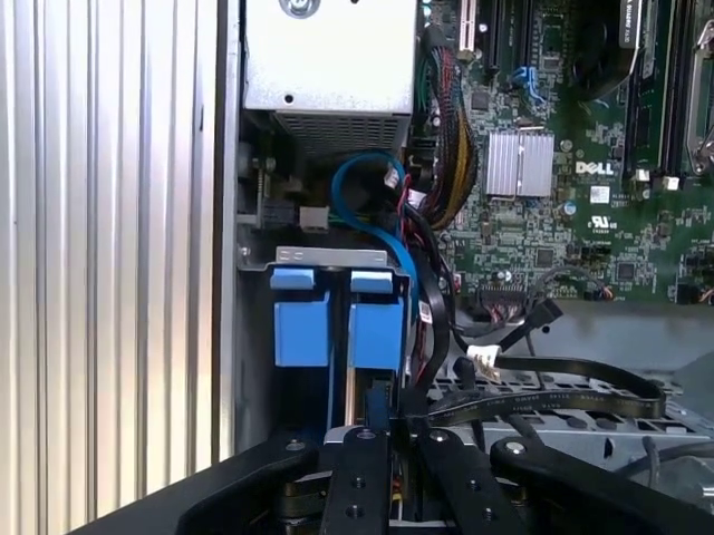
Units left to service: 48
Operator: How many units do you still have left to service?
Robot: 48 units
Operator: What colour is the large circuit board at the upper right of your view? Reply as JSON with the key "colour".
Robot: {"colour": "green"}
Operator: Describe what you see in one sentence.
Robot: My black gripper is reaching into an open computer chassis with a green circuit board, bundles of cables and a metal bracket, next to a ridged metallic panel on the left.
Operator: The point at (580,429) vs pixel (200,420), which is nearer the lens?
Robot: Looks like the point at (580,429).
Operator: Check which of pixel (366,186) and pixel (161,64) is farther from the camera.
Robot: That would be pixel (161,64).
